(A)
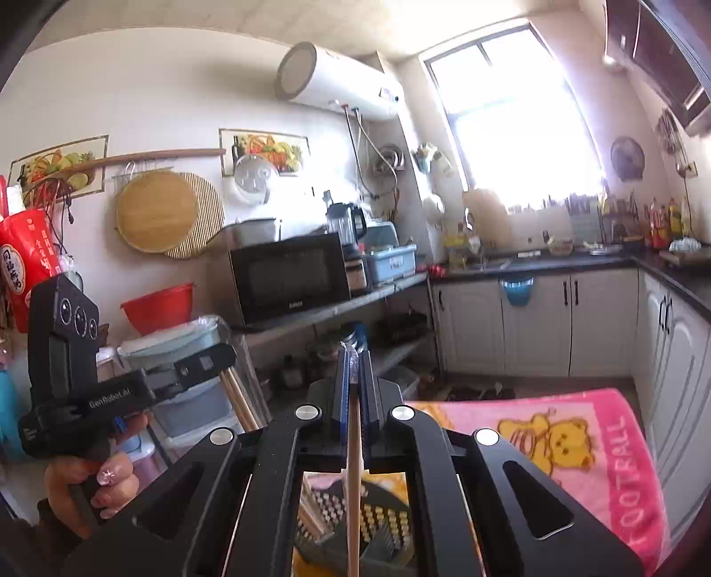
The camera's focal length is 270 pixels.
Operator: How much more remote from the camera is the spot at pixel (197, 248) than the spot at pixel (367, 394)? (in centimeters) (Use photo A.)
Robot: About 93.0 cm.
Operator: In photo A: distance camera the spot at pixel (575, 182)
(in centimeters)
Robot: About 130.0 cm.
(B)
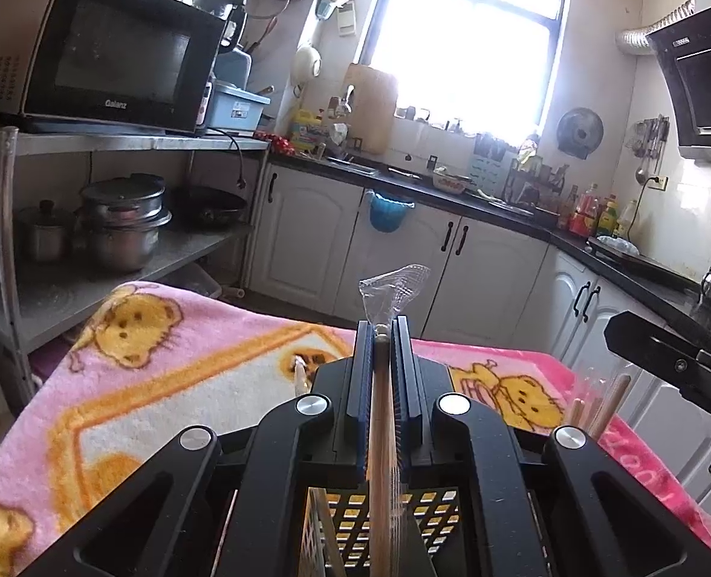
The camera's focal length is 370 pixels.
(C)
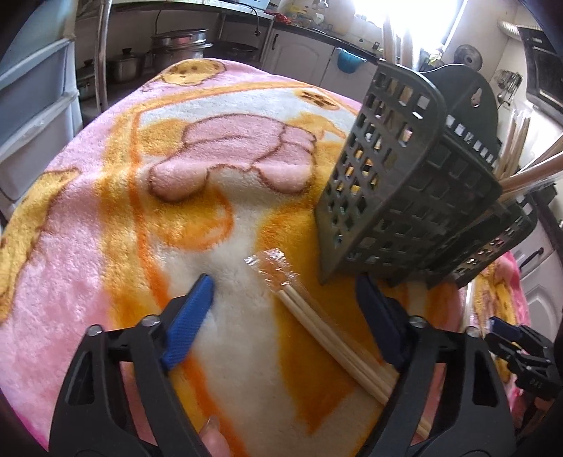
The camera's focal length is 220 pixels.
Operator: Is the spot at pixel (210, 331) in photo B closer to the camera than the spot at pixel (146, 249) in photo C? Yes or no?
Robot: No.
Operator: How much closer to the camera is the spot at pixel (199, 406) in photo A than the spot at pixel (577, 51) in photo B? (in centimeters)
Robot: 85.3 cm.
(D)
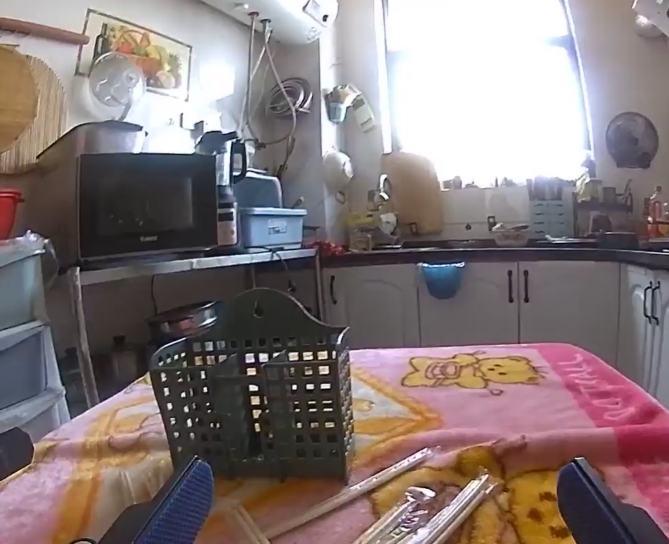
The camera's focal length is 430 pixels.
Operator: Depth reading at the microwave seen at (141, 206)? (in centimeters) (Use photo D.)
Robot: About 97.8 cm.
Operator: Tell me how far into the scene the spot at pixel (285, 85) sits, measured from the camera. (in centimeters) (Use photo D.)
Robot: About 206.0 cm.
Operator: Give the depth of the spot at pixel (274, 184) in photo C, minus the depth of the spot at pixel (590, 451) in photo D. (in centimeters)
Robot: -13.5 cm.
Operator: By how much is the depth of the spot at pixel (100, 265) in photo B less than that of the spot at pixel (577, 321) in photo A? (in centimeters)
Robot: 26.7 cm.
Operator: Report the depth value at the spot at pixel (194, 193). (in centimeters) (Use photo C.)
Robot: About 14.0 cm.
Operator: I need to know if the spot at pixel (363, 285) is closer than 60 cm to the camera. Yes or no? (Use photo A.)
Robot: No.
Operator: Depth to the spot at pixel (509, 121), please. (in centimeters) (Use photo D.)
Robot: About 210.3 cm.
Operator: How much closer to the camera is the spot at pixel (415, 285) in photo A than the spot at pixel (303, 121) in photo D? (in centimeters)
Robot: 47.3 cm.
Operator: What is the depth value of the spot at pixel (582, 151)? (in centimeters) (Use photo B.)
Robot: About 171.6 cm.
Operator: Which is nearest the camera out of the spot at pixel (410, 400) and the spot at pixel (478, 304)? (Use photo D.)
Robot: The spot at pixel (410, 400).
